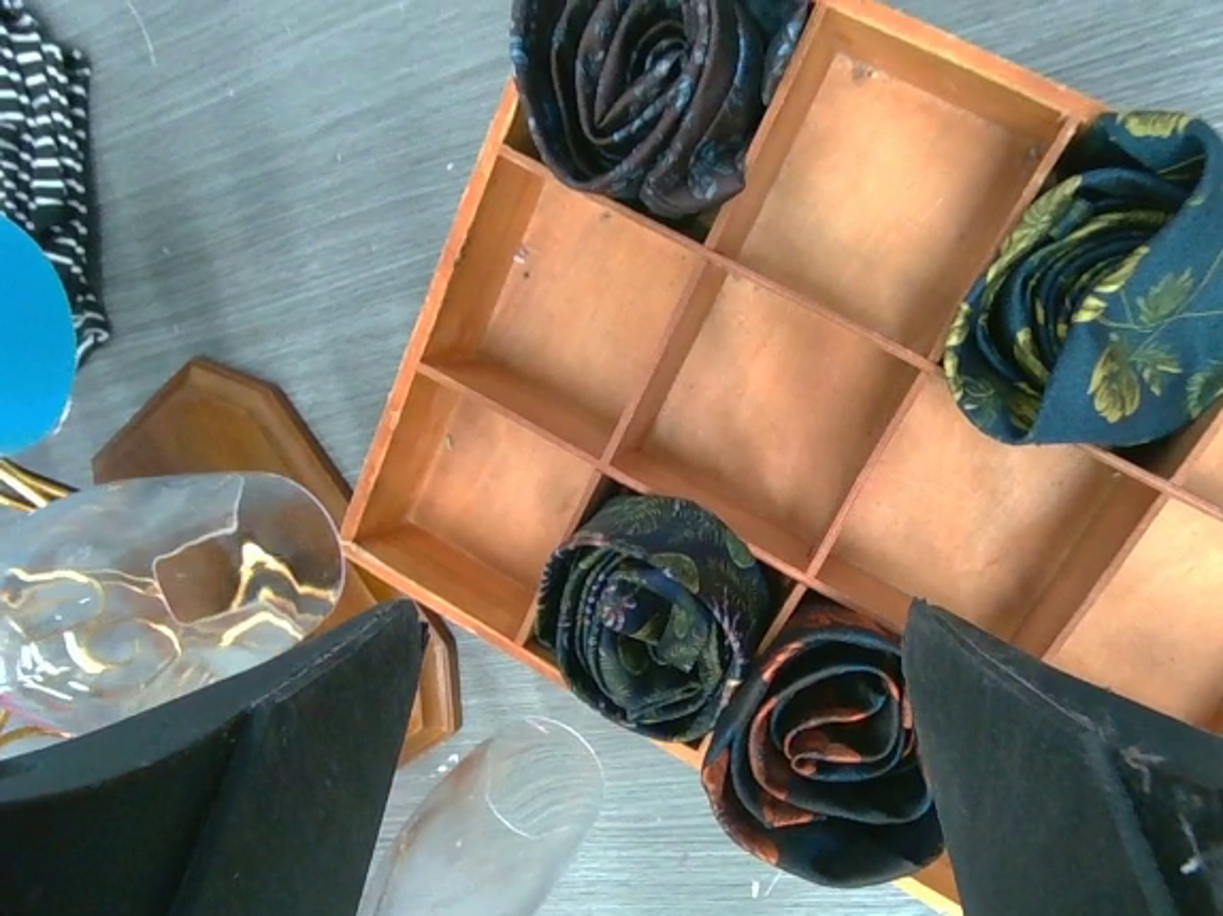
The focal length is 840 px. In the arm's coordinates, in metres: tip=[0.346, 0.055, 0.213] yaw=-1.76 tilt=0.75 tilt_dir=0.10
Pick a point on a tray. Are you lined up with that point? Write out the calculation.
Tray: at (740, 361)
Going straight down, the gripper lands at: (794, 489)
Error right in the image ~ -0.022 m
Error up in the image ~ 0.051 m
Image right, in the arm's axes = (cos(yaw), sin(yaw)) = (cos(-1.76), sin(-1.76)) = (-0.188, -0.982)
Image up, in the arm's axes = (-sin(yaw), cos(yaw)) = (0.982, -0.188)
Move = error right * image right + error up * image up = -0.022 * (-0.188, -0.982) + 0.051 * (0.982, -0.188) = (0.054, 0.012) m
New position = tip + move = (0.346, 0.055) + (0.054, 0.012) = (0.400, 0.067) m
Distance to move = sqrt(0.054**2 + 0.012**2) = 0.055 m
Lined up (within 0.02 m)? 0.055 >= 0.02, so no
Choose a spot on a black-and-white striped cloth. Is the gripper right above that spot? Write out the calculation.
Black-and-white striped cloth: at (45, 75)
Going straight down, the gripper lands at: (794, 489)
Error right in the image ~ -0.338 m
Error up in the image ~ 0.181 m
Image right, in the arm's axes = (cos(yaw), sin(yaw)) = (cos(-1.76), sin(-1.76)) = (-0.188, -0.982)
Image up, in the arm's axes = (-sin(yaw), cos(yaw)) = (0.982, -0.188)
Move = error right * image right + error up * image up = -0.338 * (-0.188, -0.982) + 0.181 * (0.982, -0.188) = (0.241, 0.298) m
New position = tip + move = (0.346, 0.055) + (0.241, 0.298) = (0.587, 0.353) m
Distance to move = sqrt(0.241**2 + 0.298**2) = 0.383 m
Lined up (within 0.02 m)? 0.383 >= 0.02, so no
